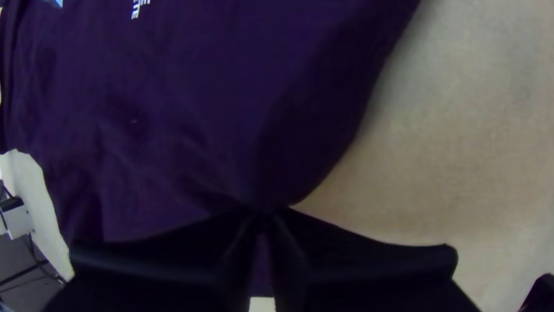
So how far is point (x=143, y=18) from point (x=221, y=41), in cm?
5.3

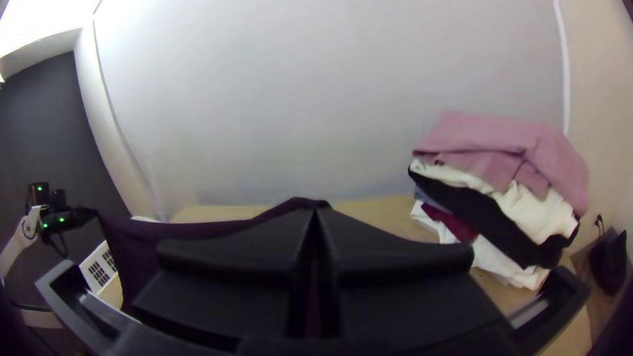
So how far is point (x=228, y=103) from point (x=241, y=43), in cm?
19.5

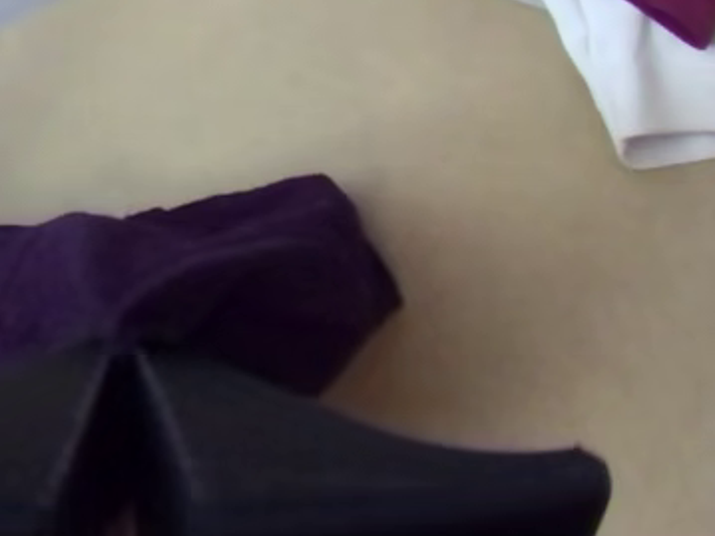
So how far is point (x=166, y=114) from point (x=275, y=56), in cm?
6.4

